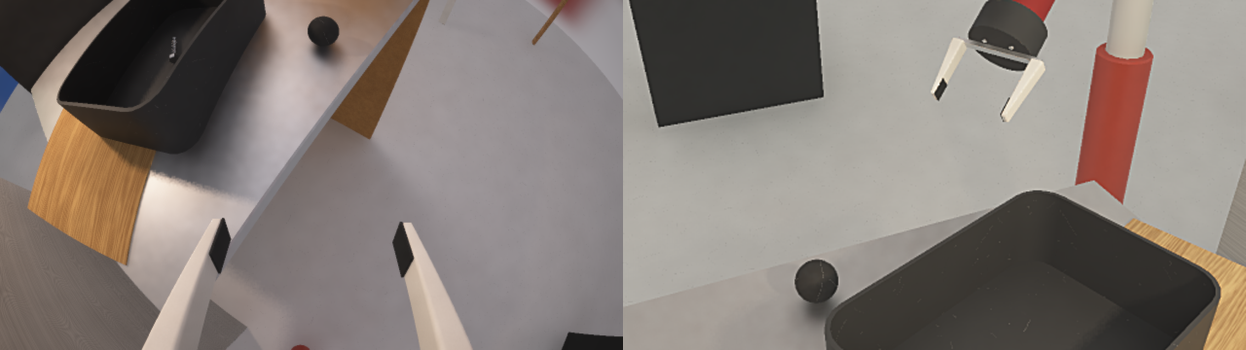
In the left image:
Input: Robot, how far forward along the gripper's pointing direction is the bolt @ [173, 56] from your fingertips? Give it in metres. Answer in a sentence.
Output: The approach depth from the fingertips to the bolt @ [173, 56] is about 0.23 metres.
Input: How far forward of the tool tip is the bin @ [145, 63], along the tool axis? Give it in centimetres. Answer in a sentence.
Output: The forward distance from the fingertips along the gripper's pointing direction to the bin @ [145, 63] is 24 centimetres.
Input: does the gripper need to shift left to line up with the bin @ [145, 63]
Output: yes
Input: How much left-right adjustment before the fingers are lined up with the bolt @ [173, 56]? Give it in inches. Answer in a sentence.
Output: The off-center distance of the bolt @ [173, 56] from the gripper centerline is 7 inches to the left.
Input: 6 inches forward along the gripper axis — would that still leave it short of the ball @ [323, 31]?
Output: yes
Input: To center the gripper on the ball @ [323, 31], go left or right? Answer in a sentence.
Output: With the gripper as reference, the ball @ [323, 31] sits to the right.
